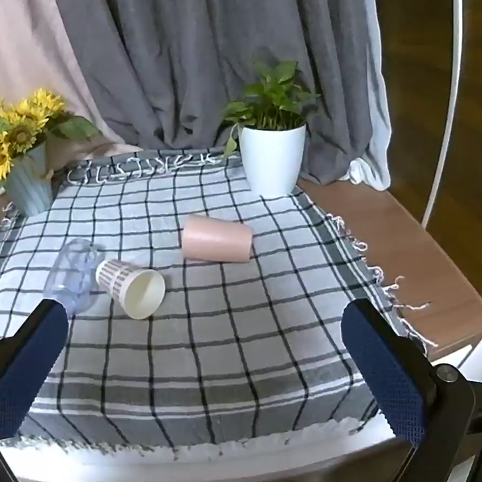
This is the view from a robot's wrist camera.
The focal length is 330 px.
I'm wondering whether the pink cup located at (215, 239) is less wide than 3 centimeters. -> nope
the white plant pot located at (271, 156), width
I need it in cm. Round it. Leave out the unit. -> 12
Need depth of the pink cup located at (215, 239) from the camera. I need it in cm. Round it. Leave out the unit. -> 51
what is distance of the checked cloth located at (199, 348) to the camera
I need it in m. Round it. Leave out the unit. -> 0.40
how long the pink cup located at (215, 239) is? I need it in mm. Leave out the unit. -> 108
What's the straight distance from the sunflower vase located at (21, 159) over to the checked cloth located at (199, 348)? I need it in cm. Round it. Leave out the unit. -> 52
